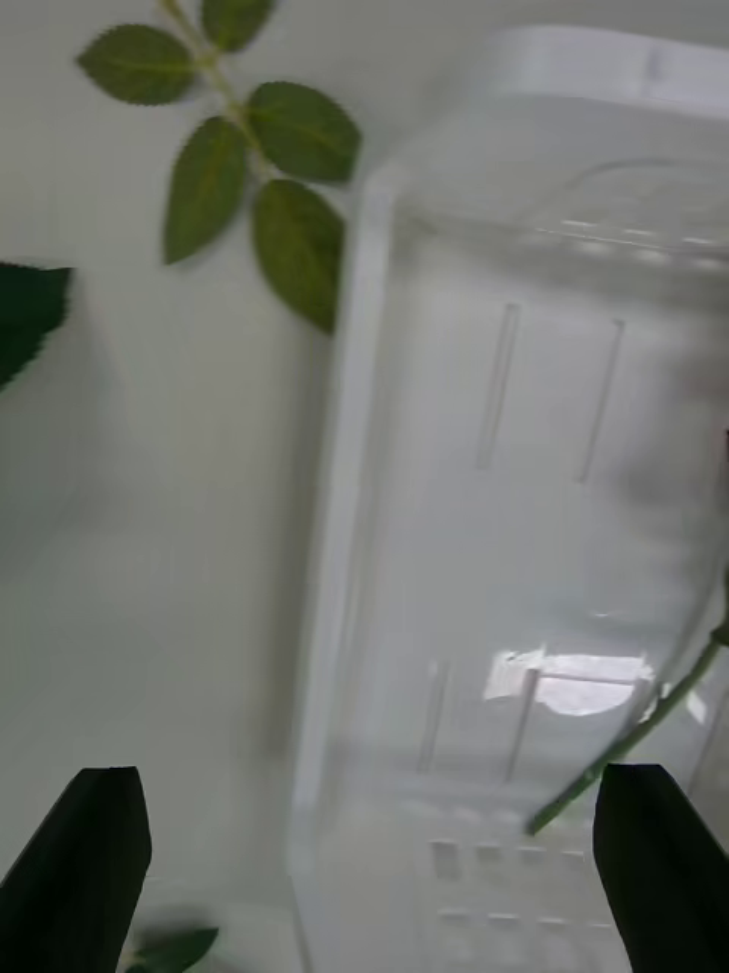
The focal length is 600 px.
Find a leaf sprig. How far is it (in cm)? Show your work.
Pixel: (296, 240)
Opposite edges: (168, 200), (351, 119)
Span in pixels = sqrt((351 - 168)**2 + (200 - 119)**2) = 200 px
Physical span ~ 8.3 cm
Distance = focal length * physical span / span in pixels = 600 * 8.3 / 200 = 24.9 cm
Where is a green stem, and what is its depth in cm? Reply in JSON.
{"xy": [623, 745], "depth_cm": 31.8}
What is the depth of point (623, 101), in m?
0.14
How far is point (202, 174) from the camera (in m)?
0.25
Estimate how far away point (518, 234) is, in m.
0.24
